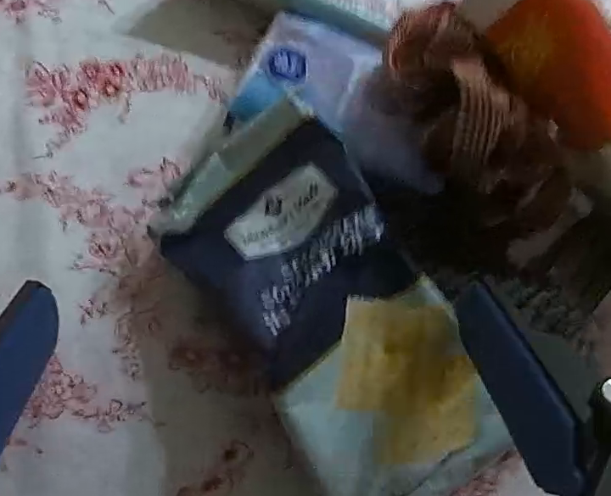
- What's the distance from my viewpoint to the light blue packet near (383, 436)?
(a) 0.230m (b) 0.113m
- (b)
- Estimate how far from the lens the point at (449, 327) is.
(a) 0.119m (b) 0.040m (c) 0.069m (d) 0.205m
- (a)
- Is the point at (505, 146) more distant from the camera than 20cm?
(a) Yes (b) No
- (b)
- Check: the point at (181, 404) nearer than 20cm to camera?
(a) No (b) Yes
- (b)
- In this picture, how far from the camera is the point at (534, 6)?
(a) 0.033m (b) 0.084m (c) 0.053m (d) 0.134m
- (d)
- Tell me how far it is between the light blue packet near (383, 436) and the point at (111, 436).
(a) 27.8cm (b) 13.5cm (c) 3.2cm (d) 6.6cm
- (d)
